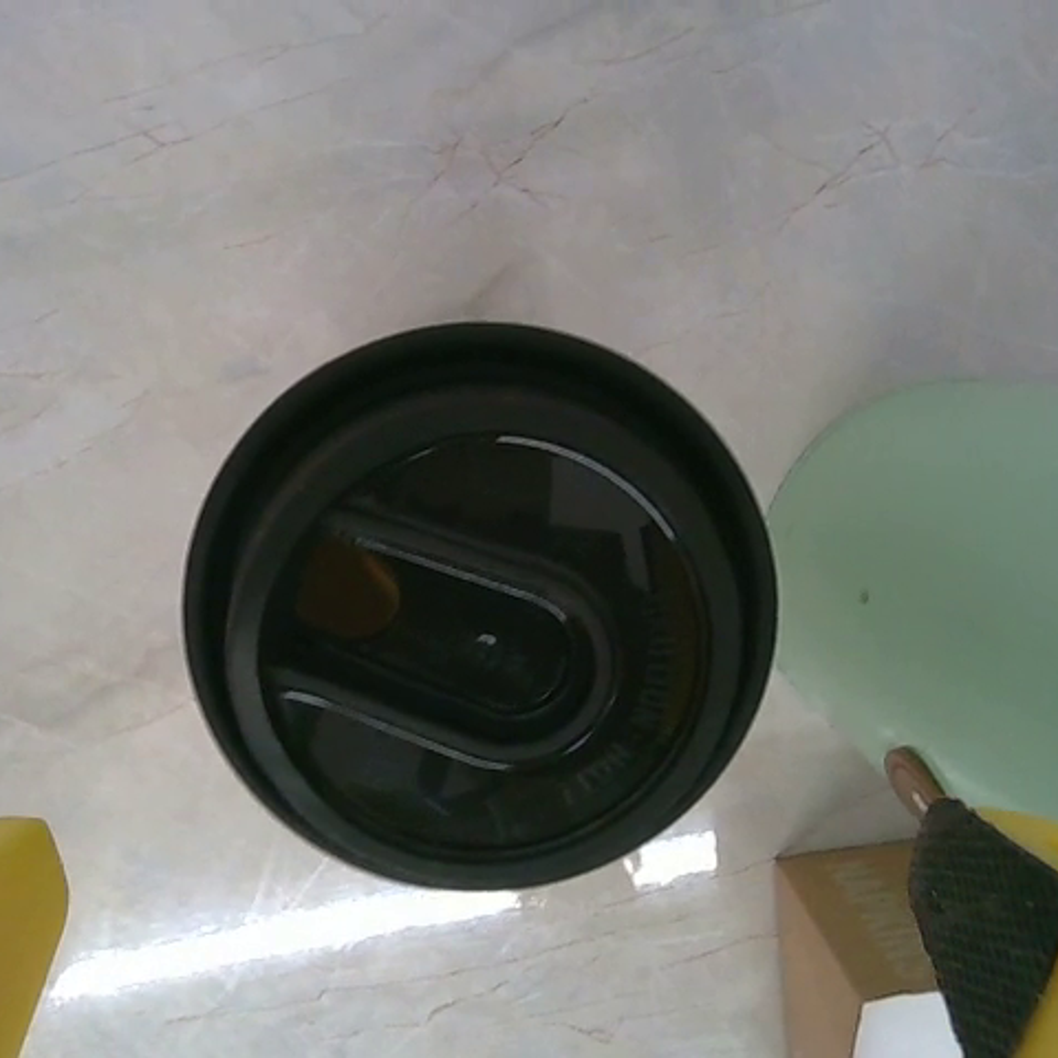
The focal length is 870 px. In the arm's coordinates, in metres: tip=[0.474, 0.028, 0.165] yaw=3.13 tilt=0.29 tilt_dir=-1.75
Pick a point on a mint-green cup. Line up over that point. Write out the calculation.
Mint-green cup: pixel (995, 574)
Where the gripper would land: (479, 749)
Gap right in the image ≈ 0.090 m
Gap up in the image ≈ 0.017 m
Image right, in the arm's axes = (cos(yaw), sin(yaw)) = (cos(3.13), sin(3.13)) = (-1.000, 0.012)
Image up, in the arm's axes = (-sin(yaw), cos(yaw)) = (-0.012, -1.000)
Move = gap right × image right + gap up × image up = 0.090 × (-1.000, 0.012) + 0.017 × (-0.012, -1.000) = (-0.090, -0.016) m
New position = tip + move = (0.474, 0.028) + (-0.090, -0.016) = (0.384, 0.012) m
Length of the move = √((-0.090)² + (-0.016)²) = 0.091 m
Already lined up (within 0.02 m)? 0.091 ≥ 0.02, so no
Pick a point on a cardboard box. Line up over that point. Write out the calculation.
Cardboard box: pixel (843, 951)
Where the gripper would land: (479, 749)
Gap right in the image ≈ 0.098 m
Gap up in the image ≈ -0.098 m
Image right, in the arm's axes = (cos(yaw), sin(yaw)) = (cos(3.13), sin(3.13)) = (-1.000, 0.012)
Image up, in the arm's axes = (-sin(yaw), cos(yaw)) = (-0.012, -1.000)
Move = gap right × image right + gap up × image up = 0.098 × (-1.000, 0.012) + (-0.098) × (-0.012, -1.000) = (-0.097, 0.099) m
New position = tip + move = (0.474, 0.028) + (-0.097, 0.099) = (0.377, 0.127) m
Length of the move = √((-0.097)² + 0.099²) = 0.139 m
Already lined up (within 0.02 m)? 0.139 ≥ 0.02, so no
